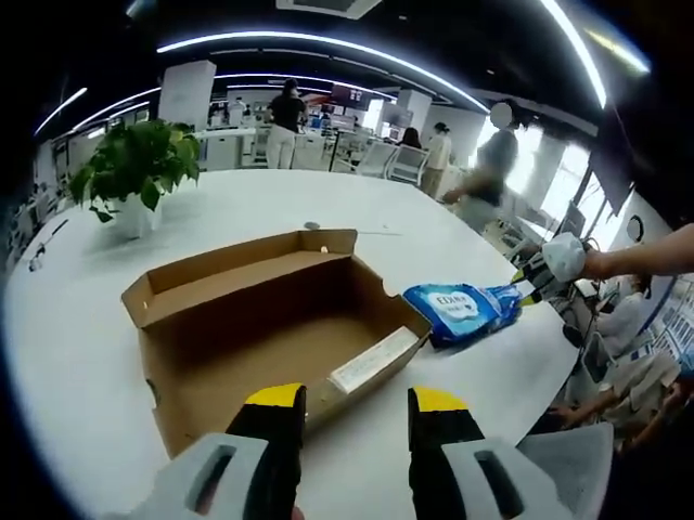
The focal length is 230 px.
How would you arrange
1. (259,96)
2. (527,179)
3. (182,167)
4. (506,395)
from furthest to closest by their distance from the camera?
(259,96) → (527,179) → (182,167) → (506,395)

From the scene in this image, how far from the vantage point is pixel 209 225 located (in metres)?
0.46

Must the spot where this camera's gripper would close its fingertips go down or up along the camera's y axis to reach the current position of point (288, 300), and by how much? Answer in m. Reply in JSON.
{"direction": "up", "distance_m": 0.025}

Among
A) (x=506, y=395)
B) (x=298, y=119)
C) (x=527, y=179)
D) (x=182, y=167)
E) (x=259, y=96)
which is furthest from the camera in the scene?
(x=259, y=96)

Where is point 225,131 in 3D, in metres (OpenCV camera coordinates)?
(-1.828, -2.063, 2.251)

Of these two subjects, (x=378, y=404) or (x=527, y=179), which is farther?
(x=527, y=179)

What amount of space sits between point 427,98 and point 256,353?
6.00m

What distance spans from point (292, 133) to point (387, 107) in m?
1.59

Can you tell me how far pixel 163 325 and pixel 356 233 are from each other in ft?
0.91

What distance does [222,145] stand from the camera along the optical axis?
2118mm

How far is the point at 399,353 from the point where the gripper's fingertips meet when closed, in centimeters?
12.8

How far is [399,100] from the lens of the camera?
4111 mm

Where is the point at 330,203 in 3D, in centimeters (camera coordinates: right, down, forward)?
(-8.6, -24.5, 68.7)

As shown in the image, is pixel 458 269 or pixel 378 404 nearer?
pixel 378 404

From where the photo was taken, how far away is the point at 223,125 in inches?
134.33

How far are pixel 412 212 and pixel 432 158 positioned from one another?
8.815 ft

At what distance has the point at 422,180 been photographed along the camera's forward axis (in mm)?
3126

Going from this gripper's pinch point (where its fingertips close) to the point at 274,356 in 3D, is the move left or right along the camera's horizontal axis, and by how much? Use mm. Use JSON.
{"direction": "left", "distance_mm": 102}

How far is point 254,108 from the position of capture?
3730 mm

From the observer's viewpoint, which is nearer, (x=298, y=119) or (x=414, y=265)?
(x=414, y=265)

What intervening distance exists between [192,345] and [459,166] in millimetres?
4607

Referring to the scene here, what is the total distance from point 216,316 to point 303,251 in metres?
0.22

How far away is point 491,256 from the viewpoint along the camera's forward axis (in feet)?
2.29

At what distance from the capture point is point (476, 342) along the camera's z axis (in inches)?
14.37

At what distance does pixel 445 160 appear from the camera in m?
2.86

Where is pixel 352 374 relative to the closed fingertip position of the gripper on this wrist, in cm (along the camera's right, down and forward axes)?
(-0.2, 4.0, 8.4)

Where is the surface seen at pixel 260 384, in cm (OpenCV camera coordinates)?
(-11.3, 12.1, 23.1)
